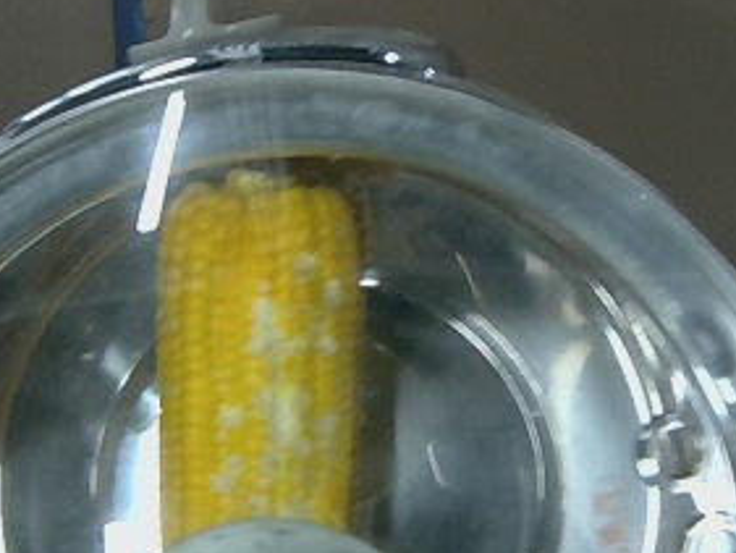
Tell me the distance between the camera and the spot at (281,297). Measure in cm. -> 30.0
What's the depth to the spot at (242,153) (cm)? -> 26.9
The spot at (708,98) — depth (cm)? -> 37.8
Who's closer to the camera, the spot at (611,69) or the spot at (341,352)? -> spot at (341,352)
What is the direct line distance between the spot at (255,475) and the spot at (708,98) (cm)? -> 18.6
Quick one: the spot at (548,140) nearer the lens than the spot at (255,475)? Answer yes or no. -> yes
